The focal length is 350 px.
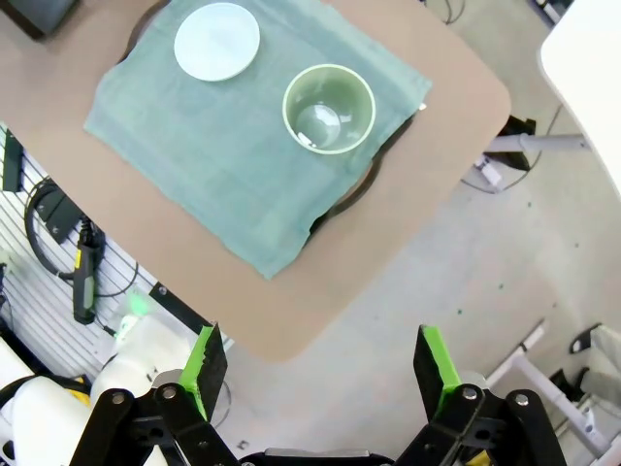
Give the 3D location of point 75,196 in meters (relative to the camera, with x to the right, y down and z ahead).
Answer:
(-0.390, -0.072, 0.478)

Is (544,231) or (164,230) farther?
(544,231)

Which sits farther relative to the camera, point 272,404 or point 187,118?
point 272,404

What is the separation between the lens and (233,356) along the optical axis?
1517 millimetres

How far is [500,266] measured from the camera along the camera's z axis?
1.497 m

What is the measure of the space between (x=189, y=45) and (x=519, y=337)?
187.4 centimetres

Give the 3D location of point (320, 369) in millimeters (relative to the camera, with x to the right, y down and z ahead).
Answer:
(27, 592, 1554)

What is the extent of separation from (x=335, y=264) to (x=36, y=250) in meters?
0.675

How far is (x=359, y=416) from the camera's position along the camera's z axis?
5.311 feet

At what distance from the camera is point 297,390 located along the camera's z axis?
157.1cm

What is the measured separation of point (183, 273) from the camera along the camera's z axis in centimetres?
51.2

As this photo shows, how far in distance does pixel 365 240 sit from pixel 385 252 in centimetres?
3.7

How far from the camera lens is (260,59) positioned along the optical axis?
17.47 inches

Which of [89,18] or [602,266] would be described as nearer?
[89,18]

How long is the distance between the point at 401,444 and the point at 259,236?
5.685ft

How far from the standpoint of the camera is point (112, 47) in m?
0.432

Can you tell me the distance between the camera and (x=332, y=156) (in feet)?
1.560

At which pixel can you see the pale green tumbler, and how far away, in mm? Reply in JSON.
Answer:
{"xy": [329, 109], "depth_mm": 461}
